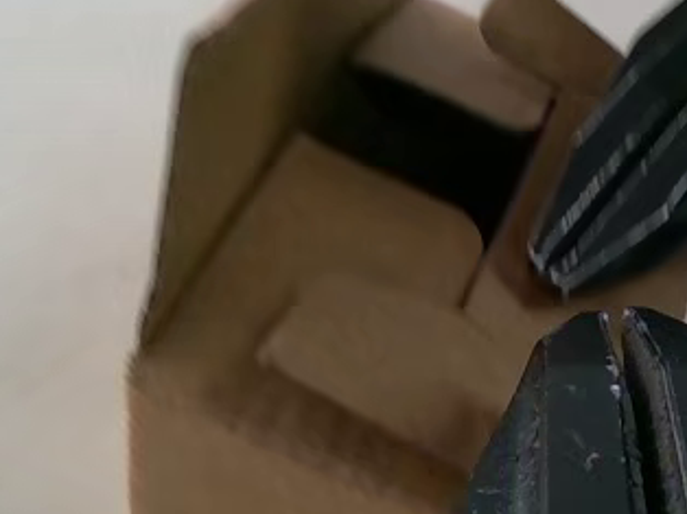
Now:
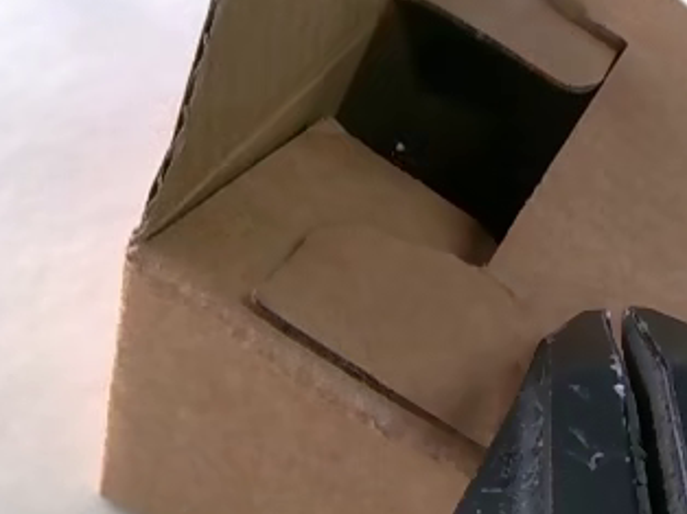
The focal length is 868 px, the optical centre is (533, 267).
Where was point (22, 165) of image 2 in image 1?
[22, 258]
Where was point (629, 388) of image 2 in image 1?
on the gripper
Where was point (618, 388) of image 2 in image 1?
on the gripper
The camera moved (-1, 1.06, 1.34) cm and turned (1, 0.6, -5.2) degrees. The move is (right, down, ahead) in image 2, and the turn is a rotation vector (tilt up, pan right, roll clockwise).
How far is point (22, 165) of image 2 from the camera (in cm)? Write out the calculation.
In image 1: (22, 258)
Lens distortion: small
With the camera's turn undone = (22, 258) rotated by (-1, -0.6, 5.2) degrees = (12, 226)
Shift in y = 226 − 165 = 61 px
Pixels from centre = 226 − 267 = -41 px
Depth = (focal length × move down − pixels from centre × move ahead) / shift = (868 × 1.06 − (-41) × 1.34) / 61 = (920.08 − (-54.94)) / 61 = 975.02 / 61 = 16.0 cm
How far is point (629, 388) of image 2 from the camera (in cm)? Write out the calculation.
In image 1: it moves with the camera, so can't triangulate
Depth ≈ 7.5 cm
